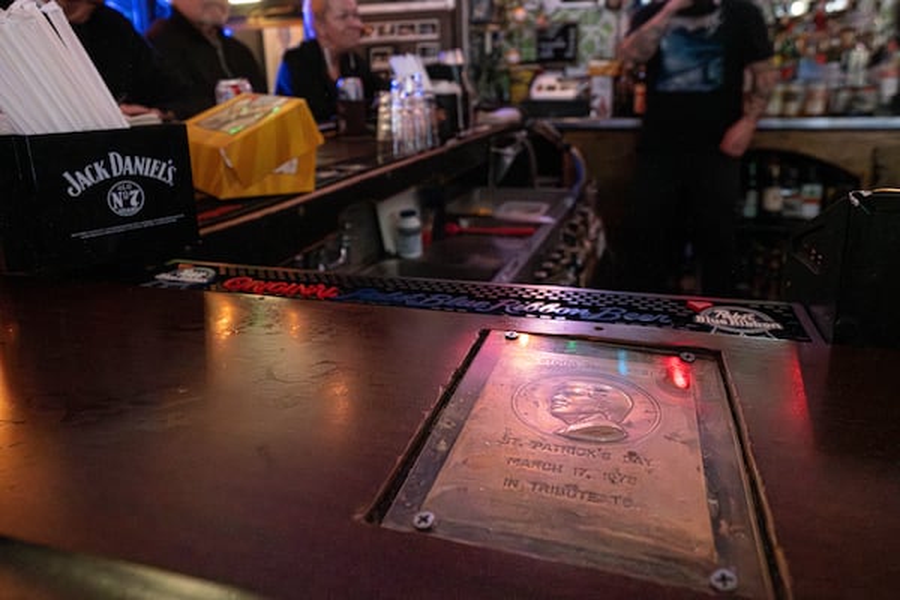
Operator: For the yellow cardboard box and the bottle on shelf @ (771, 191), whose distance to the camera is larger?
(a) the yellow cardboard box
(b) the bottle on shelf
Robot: (b)
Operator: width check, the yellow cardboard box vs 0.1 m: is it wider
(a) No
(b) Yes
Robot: (b)
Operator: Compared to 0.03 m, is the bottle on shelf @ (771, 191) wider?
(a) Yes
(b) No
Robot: (a)
